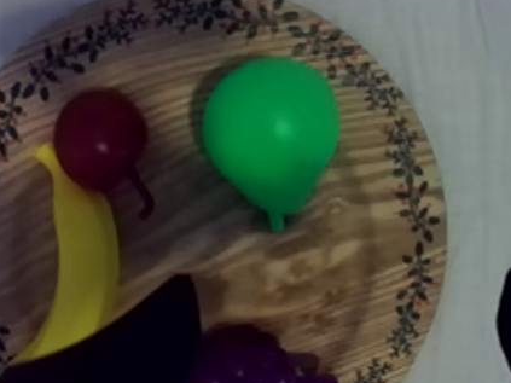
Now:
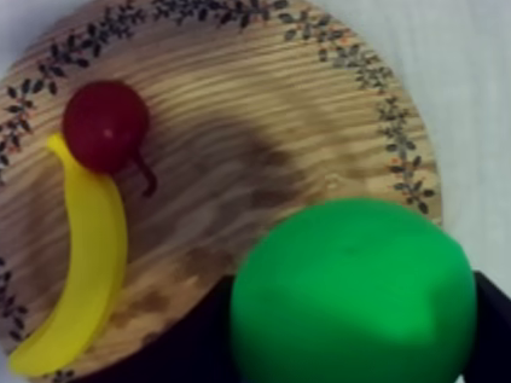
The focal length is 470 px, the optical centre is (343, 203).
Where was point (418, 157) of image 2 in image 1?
[425, 183]
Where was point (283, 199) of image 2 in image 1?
[284, 224]
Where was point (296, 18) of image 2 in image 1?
[306, 32]
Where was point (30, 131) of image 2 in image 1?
[18, 139]
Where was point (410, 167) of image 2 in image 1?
[416, 193]
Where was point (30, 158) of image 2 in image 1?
[17, 169]
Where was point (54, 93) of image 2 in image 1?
[46, 100]
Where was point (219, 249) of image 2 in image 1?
[215, 273]
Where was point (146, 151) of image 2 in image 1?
[142, 167]
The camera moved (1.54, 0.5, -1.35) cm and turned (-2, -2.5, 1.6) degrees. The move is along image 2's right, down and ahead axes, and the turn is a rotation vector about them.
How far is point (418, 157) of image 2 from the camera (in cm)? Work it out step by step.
Same point in image 1: (425, 183)
Lens distortion: small
With the camera's turn undone = (425, 183) rotated by (2, 2.5, -1.6) degrees = (446, 164)
Disparity in x = 446 − 418 = 28 px
Pixels from centre = 446 − 343 = 103 px
Depth = (focal length × move right − pixels from centre × move ahead) ÷ disparity = (470 × 1.54 − 103 × (-1.35)) ÷ 28 = (723.8 − (-139.05)) ÷ 28 = 862.85 ÷ 28 = 30.8 cm
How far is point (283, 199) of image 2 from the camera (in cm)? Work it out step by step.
Same point in image 1: (284, 224)
Lens distortion: small
With the camera's turn undone = (284, 224) rotated by (2, 2.5, -1.6) degrees = (305, 209)
Disparity in x = 305 − 283 = 22 px
Pixels from centre = 305 − 343 = -38 px
Depth = (focal length × move right − pixels from centre × move ahead) ÷ disparity = (470 × 1.54 − (-38) × (-1.35)) ÷ 22 = (723.8 − 51.3) ÷ 22 = 672.5 ÷ 22 = 30.6 cm
